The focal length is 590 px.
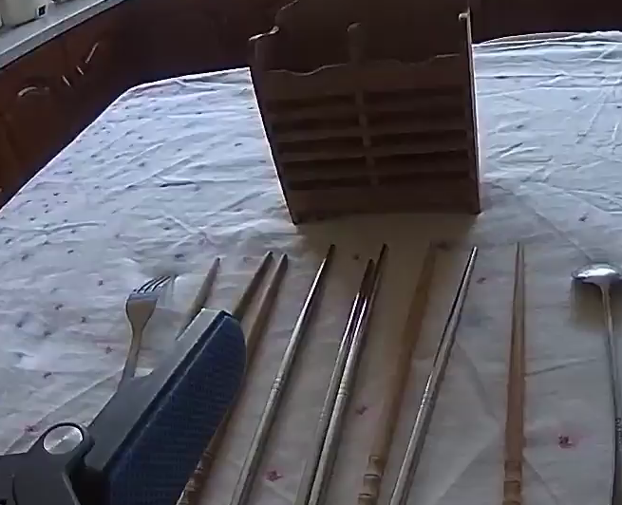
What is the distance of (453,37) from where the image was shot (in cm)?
38.5

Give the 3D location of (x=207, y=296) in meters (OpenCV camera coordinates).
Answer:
(-0.071, 0.031, 0.393)

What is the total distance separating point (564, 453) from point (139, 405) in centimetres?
21.4

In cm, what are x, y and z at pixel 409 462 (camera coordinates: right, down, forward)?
(4.0, 9.7, 25.5)

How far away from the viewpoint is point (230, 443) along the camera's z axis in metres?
0.290

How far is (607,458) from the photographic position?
0.737 ft

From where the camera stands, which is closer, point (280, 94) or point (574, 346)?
point (574, 346)

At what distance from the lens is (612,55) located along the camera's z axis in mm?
584

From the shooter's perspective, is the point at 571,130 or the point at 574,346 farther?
the point at 571,130

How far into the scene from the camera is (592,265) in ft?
1.073

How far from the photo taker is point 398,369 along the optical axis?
0.995 feet

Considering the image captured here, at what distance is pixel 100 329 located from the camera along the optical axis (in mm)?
386

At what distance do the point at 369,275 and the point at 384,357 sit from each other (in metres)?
0.072

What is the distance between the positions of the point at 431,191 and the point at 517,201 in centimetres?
6.3

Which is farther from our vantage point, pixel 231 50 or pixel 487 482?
pixel 231 50

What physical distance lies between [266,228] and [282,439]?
19.7cm

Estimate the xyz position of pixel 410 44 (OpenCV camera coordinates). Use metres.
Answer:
(0.069, -0.150, 0.400)

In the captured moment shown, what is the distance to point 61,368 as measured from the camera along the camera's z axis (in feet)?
1.180

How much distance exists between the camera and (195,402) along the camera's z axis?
0.092m

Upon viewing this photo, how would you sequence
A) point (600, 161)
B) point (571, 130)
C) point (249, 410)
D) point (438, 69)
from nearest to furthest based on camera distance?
point (249, 410), point (438, 69), point (600, 161), point (571, 130)

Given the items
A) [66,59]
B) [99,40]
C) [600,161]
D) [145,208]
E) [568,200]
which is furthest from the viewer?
[99,40]

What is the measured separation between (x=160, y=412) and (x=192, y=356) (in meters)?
0.013

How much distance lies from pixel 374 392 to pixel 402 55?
0.243 meters
